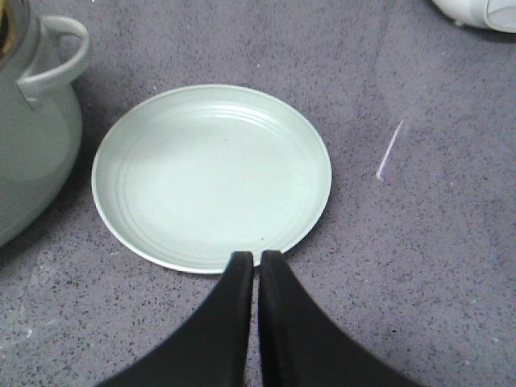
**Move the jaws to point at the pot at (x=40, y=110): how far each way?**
15 centimeters left, 2 centimeters up.

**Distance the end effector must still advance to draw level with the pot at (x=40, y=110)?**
Around 17 centimeters.

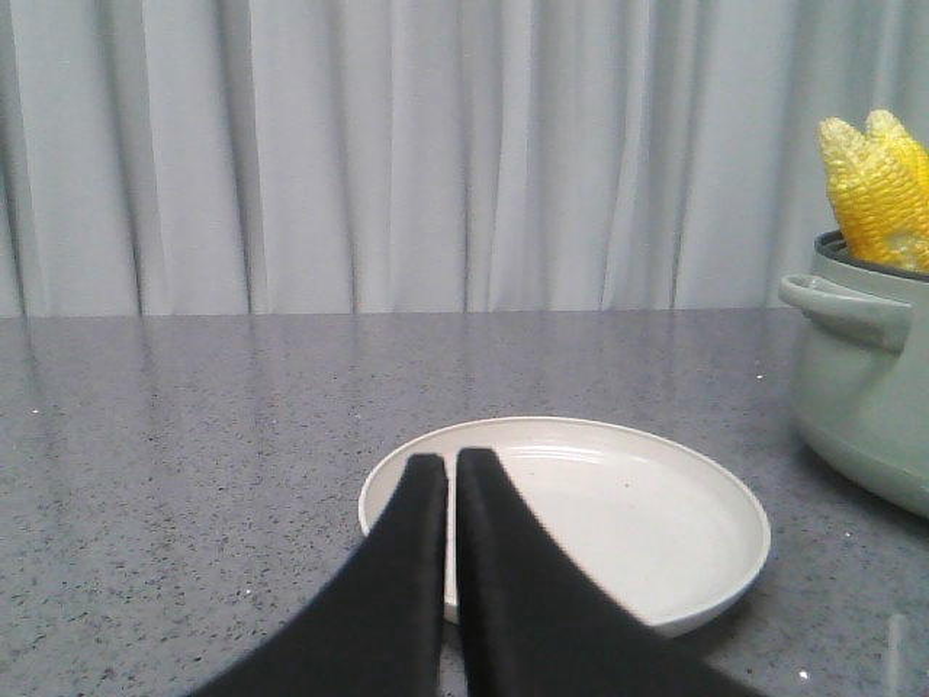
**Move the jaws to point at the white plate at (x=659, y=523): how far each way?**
11 centimeters right, 17 centimeters down.

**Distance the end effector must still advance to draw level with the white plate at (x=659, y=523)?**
Around 20 centimeters.

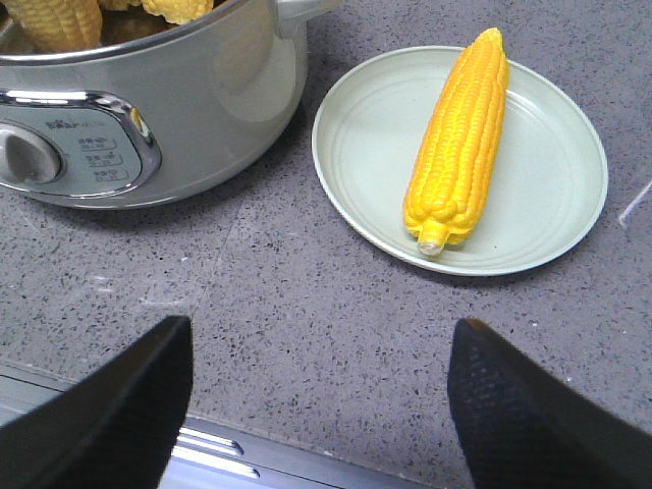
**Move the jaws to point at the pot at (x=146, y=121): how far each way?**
9 centimeters left, 3 centimeters up.

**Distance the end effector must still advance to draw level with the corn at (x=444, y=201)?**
Around 18 centimeters.

